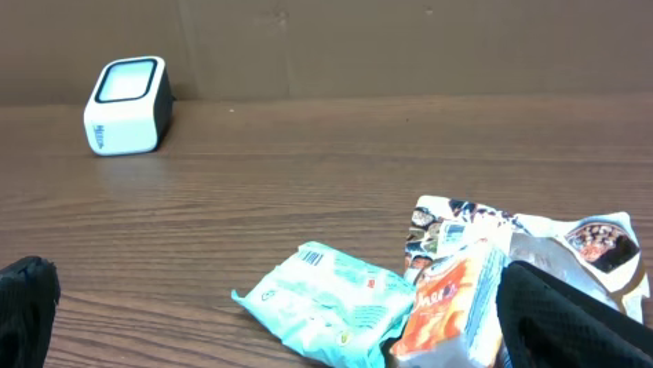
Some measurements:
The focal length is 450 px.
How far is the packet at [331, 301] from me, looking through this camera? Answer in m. Roughly 0.290 meters.
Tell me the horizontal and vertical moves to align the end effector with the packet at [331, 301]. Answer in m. It needs 0.029 meters right and 0.158 meters down.
